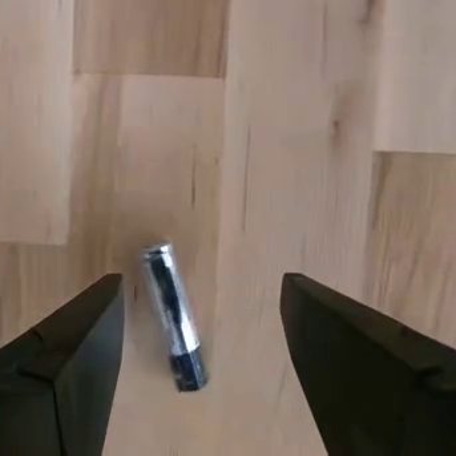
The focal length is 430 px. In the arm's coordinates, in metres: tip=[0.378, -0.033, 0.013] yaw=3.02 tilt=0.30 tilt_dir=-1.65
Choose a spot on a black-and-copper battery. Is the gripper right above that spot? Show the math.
Black-and-copper battery: at (166, 290)
Where the gripper would land: (204, 276)
Error right in the picture: about -0.011 m
Error up in the picture: about -0.003 m
Picture right, in the arm's axes = (cos(yaw), sin(yaw)) = (cos(3.02), sin(3.02)) = (-0.993, 0.121)
Picture up, in the arm's axes = (-sin(yaw), cos(yaw)) = (-0.121, -0.993)
Move = error right * picture right + error up * picture up = -0.011 * (-0.993, 0.121) + (-0.003) * (-0.121, -0.993) = (0.011, 0.002) m
Target = tip + move = (0.378, -0.033) + (0.011, 0.002) = (0.389, -0.031) m
Length of the move = sqrt(0.011^2 + 0.002^2) = 0.011 m
Lined up (within 0.02 m)? 0.011 < 0.02, so yes
